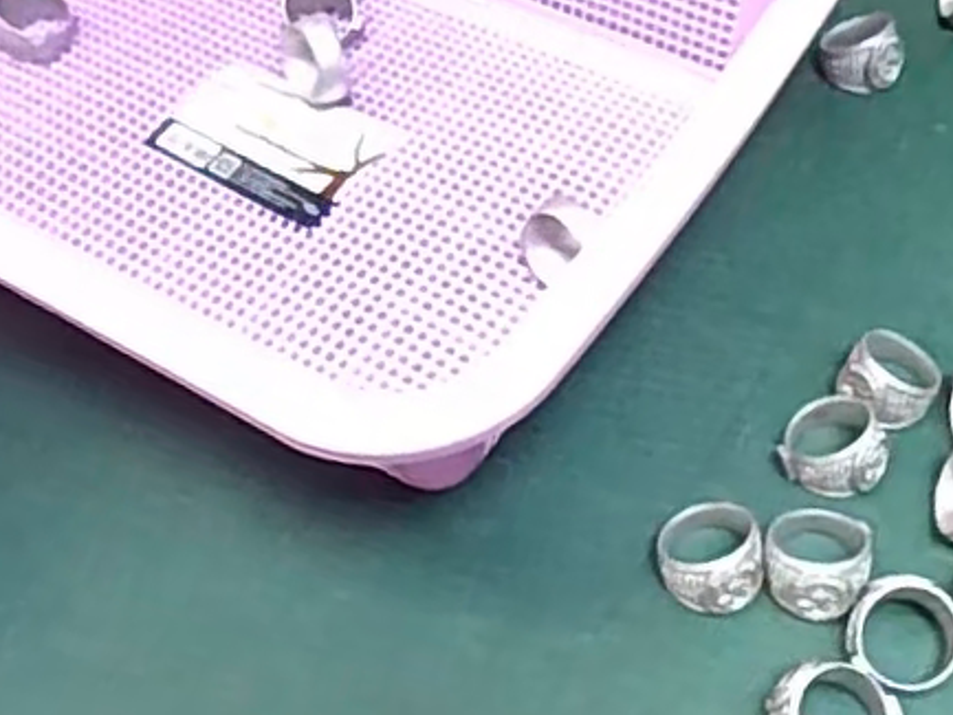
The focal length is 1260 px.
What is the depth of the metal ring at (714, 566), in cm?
30.1
